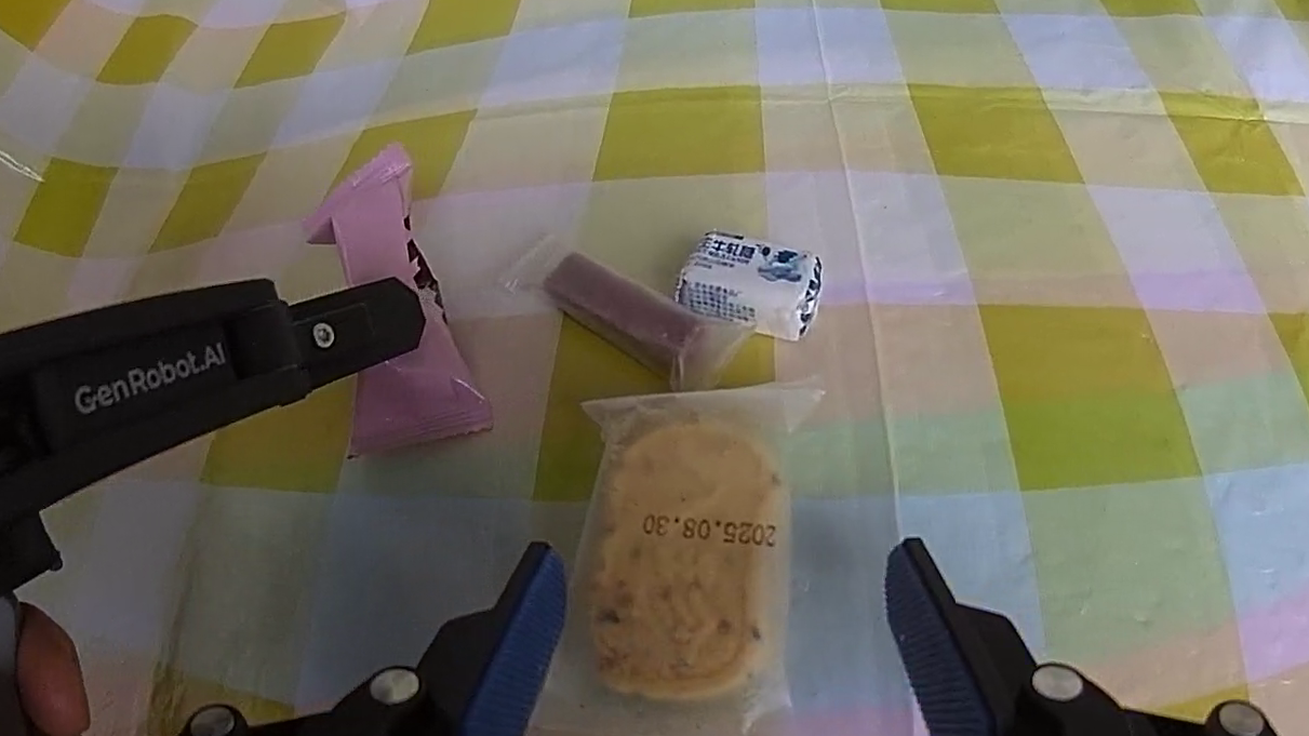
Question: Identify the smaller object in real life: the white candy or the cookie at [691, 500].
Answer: the white candy

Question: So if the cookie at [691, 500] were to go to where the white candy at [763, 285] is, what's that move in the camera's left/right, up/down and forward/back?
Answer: 1.6 cm right, 4.6 cm up, 3.5 cm forward

